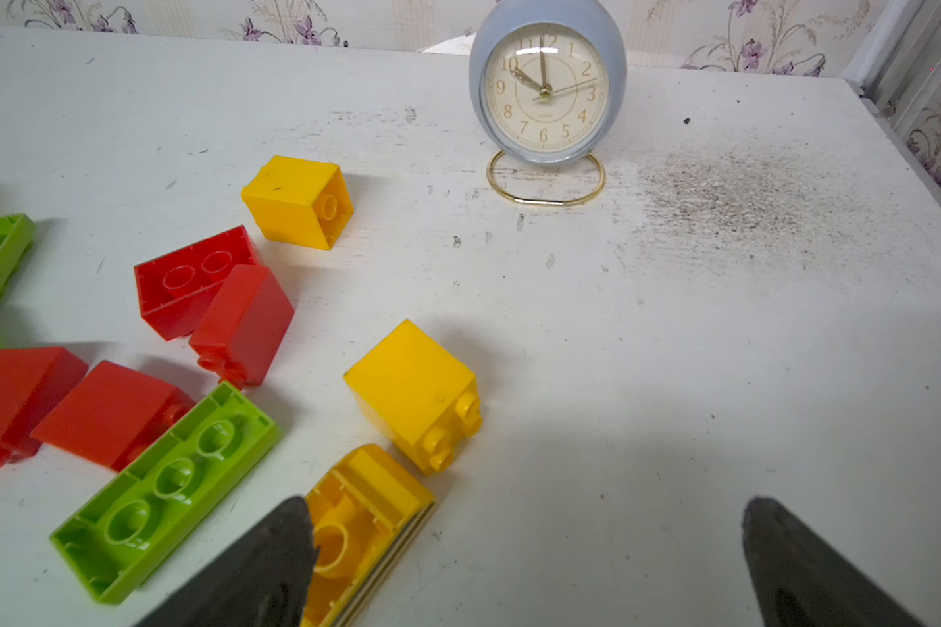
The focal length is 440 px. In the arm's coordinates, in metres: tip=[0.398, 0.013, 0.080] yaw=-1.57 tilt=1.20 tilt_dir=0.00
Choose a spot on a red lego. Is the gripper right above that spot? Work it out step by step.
Red lego: pixel (237, 338)
Going straight down, the gripper lands at: (515, 583)
Error right in the picture ≈ -0.112 m
Error up in the picture ≈ 0.073 m
Picture right, in the arm's axes = (cos(yaw), sin(yaw)) = (cos(-1.57), sin(-1.57)) = (0.001, -1.000)
Picture up, in the arm's axes = (-sin(yaw), cos(yaw)) = (1.000, 0.001)
Move = error right × picture right + error up × picture up = -0.112 × (0.001, -1.000) + 0.073 × (1.000, 0.001) = (0.073, 0.112) m
Goal = tip + move = (0.398, 0.013) + (0.073, 0.112) = (0.471, 0.125) m
Length of the move = √(0.073² + 0.112²) = 0.134 m
Lined up (within 0.02 m)? 0.134 ≥ 0.02, so no
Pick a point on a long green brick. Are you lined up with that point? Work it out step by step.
Long green brick: pixel (141, 516)
Going straight down, the gripper lands at: (515, 583)
Error right in the picture ≈ -0.132 m
Error up in the picture ≈ 0.018 m
Picture right, in the arm's axes = (cos(yaw), sin(yaw)) = (cos(-1.57), sin(-1.57)) = (0.001, -1.000)
Picture up, in the arm's axes = (-sin(yaw), cos(yaw)) = (1.000, 0.001)
Move = error right × picture right + error up × picture up = -0.132 × (0.001, -1.000) + 0.018 × (1.000, 0.001) = (0.018, 0.132) m
Goal = tip + move = (0.398, 0.013) + (0.018, 0.132) = (0.416, 0.145) m
Length of the move = √(0.018² + 0.132²) = 0.133 m
Lined up (within 0.02 m)? 0.133 ≥ 0.02, so no
